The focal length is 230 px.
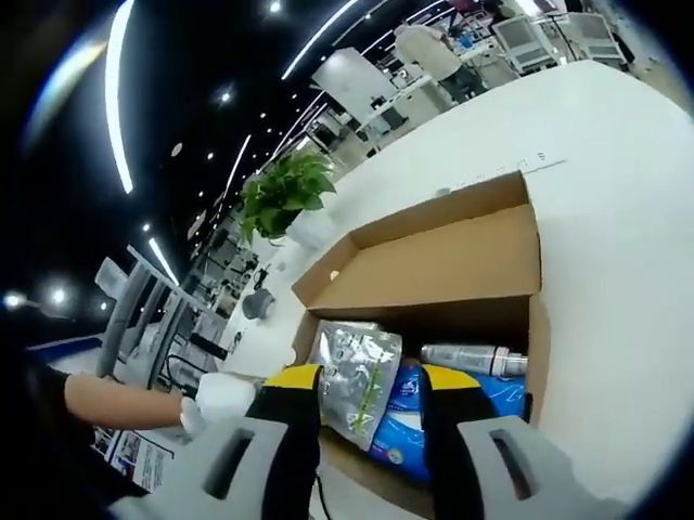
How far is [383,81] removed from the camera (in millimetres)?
3717

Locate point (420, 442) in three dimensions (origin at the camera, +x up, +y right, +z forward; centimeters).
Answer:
(-13.3, 4.1, 12.9)

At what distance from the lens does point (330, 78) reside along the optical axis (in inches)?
148.08

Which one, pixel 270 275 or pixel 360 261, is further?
pixel 270 275

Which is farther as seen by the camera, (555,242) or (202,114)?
(202,114)

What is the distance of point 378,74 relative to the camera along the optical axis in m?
3.60

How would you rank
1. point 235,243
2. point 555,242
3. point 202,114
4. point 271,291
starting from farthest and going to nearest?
point 235,243
point 202,114
point 271,291
point 555,242

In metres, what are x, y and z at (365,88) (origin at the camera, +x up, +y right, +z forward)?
(3.846, 0.023, 3.867)

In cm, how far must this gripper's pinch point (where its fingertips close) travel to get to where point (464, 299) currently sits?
7.0

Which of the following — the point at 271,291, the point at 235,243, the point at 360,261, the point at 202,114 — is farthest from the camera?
the point at 235,243

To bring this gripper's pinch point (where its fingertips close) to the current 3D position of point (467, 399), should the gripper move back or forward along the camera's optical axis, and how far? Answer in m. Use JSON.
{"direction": "back", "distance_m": 0.057}

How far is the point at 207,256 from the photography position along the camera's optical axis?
4866 millimetres

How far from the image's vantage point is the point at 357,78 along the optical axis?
3.72 meters

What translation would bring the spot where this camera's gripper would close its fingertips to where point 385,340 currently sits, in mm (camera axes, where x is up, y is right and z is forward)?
(-17, 8, 82)

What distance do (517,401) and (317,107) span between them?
6.29 metres

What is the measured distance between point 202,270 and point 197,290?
21.42 inches

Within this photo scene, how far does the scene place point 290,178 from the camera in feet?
1.98

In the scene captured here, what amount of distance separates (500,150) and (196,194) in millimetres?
5437

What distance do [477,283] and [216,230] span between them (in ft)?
20.76

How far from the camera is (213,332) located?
1.88 metres

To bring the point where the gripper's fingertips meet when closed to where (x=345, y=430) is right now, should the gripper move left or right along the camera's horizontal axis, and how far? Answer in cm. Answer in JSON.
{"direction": "left", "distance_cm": 3.0}

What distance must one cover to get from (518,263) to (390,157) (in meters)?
0.78

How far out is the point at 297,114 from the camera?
4.86 m

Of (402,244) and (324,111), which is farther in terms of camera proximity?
(324,111)

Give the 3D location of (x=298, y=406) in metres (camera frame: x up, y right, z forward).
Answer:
(-0.053, -0.025, 0.071)

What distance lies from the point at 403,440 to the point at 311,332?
204 millimetres

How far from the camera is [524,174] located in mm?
275
